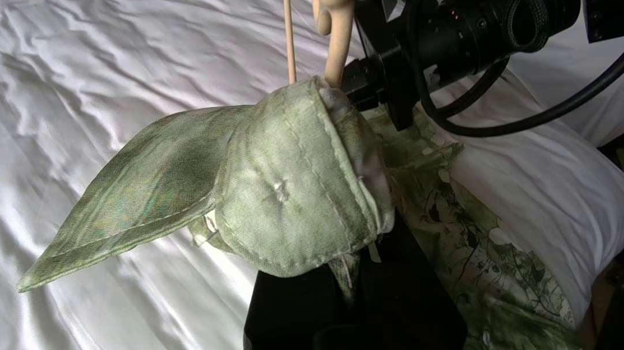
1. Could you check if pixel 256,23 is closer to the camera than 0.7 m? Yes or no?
Yes
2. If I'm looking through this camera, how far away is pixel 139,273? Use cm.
Around 33.1 cm
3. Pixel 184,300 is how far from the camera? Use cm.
Around 32.8 cm
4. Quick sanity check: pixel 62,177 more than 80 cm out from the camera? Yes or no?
No
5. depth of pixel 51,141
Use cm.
Around 37.3 cm
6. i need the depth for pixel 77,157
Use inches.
Around 14.6 in
